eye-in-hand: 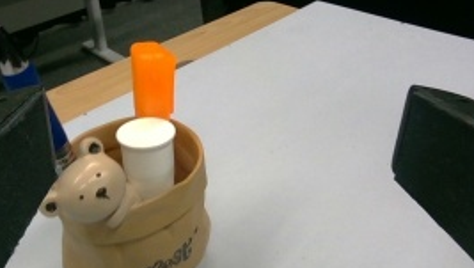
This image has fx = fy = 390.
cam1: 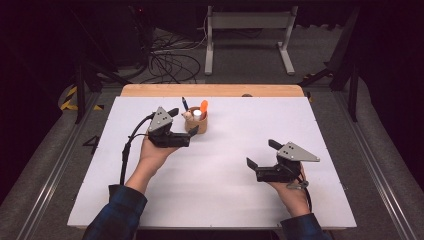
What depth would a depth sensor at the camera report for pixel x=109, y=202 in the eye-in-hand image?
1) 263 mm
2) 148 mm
2)
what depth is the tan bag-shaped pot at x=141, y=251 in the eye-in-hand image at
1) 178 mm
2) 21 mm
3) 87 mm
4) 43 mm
1)
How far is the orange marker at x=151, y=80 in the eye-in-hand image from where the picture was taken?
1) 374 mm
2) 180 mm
2)
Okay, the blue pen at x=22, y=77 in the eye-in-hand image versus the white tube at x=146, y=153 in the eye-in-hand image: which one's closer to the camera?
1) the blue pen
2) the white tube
1)
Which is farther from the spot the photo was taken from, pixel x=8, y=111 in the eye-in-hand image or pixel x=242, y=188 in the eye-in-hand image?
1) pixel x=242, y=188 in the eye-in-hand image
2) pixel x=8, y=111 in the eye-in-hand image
1)
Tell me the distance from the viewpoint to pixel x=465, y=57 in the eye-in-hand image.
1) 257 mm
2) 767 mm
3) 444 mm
3)
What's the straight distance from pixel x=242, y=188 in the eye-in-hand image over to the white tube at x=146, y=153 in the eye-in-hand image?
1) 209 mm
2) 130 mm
2)
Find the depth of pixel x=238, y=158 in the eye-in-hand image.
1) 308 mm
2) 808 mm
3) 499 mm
1)
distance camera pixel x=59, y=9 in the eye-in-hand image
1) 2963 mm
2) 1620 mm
2)
